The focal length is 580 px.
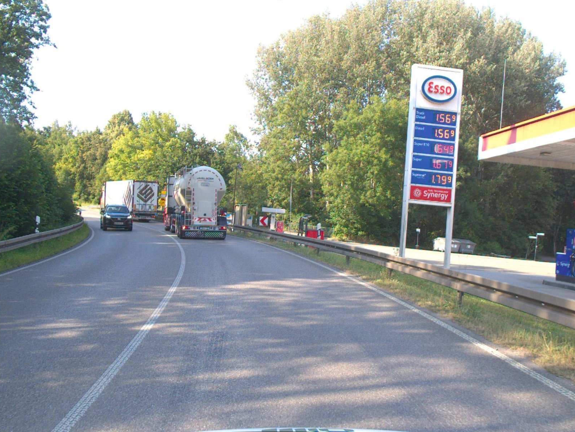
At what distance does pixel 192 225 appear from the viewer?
3056cm

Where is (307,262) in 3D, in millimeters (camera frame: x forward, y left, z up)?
(18525, -626, -1405)

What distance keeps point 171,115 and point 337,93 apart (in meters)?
23.4

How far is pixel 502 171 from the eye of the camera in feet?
240

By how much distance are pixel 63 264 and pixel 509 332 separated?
42.3 feet

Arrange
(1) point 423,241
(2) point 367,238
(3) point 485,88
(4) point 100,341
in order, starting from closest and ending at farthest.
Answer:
(4) point 100,341 < (2) point 367,238 < (1) point 423,241 < (3) point 485,88

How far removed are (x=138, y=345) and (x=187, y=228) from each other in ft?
78.3

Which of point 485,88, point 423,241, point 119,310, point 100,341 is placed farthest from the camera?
point 485,88

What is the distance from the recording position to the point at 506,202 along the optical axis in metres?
77.6

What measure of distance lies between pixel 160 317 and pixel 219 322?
0.96 meters

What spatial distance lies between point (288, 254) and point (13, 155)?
11759 millimetres

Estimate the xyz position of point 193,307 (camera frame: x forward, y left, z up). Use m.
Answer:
(9.47, 1.53, -1.42)

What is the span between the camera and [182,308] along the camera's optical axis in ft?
30.6

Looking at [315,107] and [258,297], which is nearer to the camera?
[258,297]

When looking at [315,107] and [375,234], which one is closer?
[375,234]

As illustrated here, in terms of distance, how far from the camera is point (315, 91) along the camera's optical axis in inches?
2807

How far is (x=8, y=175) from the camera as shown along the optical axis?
66.2 ft

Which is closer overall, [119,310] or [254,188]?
[119,310]

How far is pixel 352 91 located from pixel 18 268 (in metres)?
61.1

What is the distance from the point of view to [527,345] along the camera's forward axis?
702 centimetres

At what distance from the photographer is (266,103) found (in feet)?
261

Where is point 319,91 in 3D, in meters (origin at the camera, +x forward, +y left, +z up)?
(70.97, -3.88, 14.45)

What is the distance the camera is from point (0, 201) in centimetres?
2043
